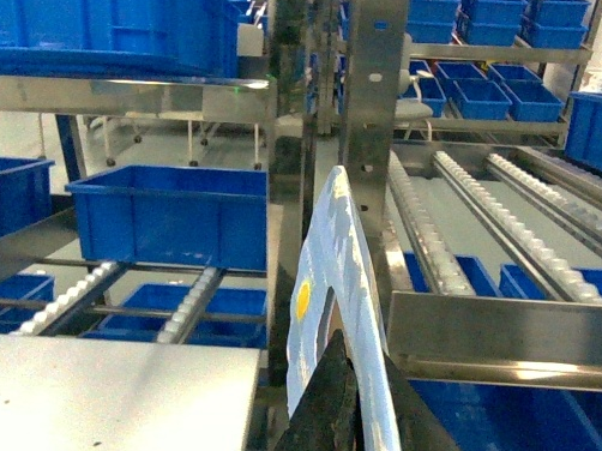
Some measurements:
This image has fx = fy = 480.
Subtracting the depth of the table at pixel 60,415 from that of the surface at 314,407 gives -452 mm.
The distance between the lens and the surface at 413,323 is 475 mm.
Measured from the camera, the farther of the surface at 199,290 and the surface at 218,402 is the surface at 199,290.
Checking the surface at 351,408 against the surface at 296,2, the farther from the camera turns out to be the surface at 296,2.
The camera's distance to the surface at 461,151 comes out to 1279 mm.
